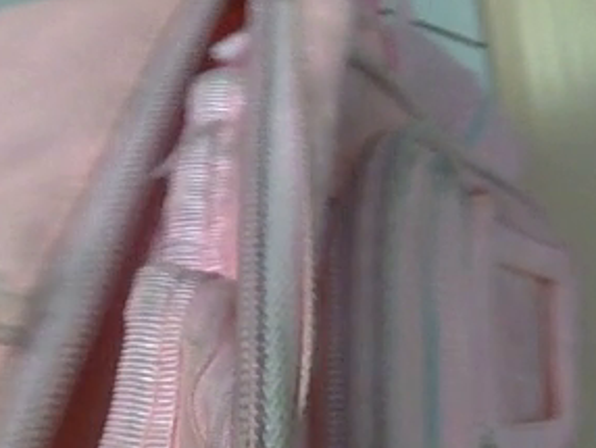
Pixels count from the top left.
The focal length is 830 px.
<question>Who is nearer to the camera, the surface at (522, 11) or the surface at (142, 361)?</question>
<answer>The surface at (142, 361)</answer>
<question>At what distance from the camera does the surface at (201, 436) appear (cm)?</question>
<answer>About 11 cm</answer>
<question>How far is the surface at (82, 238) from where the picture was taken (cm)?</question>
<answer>About 13 cm</answer>
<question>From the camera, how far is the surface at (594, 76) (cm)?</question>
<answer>About 54 cm</answer>
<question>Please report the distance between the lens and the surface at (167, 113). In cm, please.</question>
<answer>About 15 cm</answer>
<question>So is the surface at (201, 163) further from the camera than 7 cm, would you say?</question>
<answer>Yep</answer>
